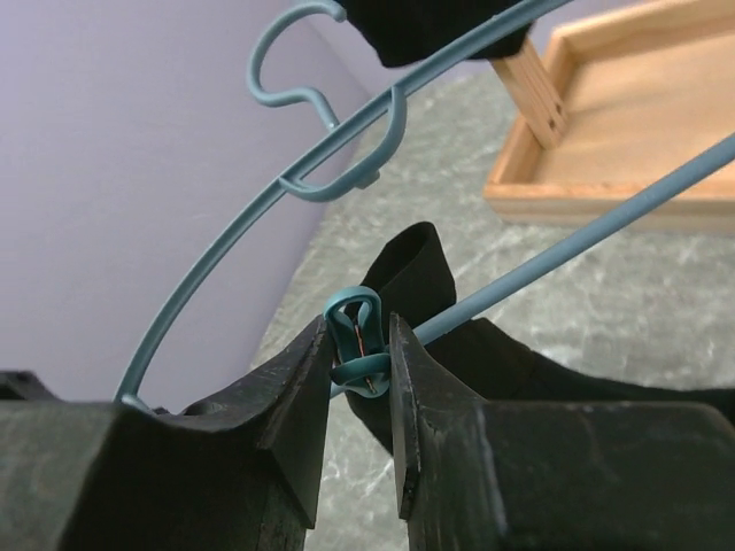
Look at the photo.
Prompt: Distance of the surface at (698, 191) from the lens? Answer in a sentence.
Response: Looking through the camera, the surface at (698, 191) is about 33.2 centimetres away.

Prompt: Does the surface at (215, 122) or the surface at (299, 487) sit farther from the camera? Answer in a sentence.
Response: Of the two, the surface at (215, 122) and the surface at (299, 487), the farther is the surface at (215, 122).

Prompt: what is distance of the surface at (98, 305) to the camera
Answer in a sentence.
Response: The camera is separated from the surface at (98, 305) by 56.7 centimetres.

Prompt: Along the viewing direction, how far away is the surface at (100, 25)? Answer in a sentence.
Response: The camera's distance to the surface at (100, 25) comes out to 54.6 centimetres.

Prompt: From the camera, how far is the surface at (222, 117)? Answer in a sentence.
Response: In camera coordinates, the surface at (222, 117) has a depth of 65.7 centimetres.

